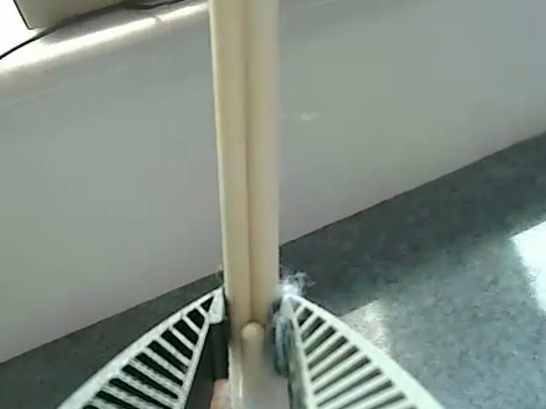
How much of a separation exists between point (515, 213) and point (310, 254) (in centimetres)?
20.1

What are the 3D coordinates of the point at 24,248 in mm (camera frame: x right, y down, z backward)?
(-189, 33, -426)

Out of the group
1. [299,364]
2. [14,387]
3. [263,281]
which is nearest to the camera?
[299,364]

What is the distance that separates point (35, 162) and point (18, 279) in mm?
112

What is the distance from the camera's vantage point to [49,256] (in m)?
0.443

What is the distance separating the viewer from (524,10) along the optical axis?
0.505 m

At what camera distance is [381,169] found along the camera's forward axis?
55.1 cm

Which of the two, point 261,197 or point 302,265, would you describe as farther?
point 302,265

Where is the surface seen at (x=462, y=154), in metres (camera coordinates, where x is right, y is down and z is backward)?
(0.197, -0.052, -0.590)

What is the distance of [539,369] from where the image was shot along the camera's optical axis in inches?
16.68

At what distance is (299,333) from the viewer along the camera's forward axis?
0.118 metres

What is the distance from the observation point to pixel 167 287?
0.525 metres

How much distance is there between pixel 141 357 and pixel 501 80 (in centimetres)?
52.4

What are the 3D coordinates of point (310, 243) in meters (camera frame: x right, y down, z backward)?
(0.037, 0.038, -0.551)

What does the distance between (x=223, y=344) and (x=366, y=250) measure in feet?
1.383

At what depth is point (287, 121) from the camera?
46.3cm

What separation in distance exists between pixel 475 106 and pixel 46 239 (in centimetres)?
41.1

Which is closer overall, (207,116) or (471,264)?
(207,116)

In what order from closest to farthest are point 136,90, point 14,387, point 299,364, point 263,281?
1. point 299,364
2. point 263,281
3. point 136,90
4. point 14,387

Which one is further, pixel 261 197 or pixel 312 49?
pixel 312 49

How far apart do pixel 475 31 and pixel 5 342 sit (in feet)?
1.596

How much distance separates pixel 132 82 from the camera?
0.379m

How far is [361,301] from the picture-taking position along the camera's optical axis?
49.1 centimetres
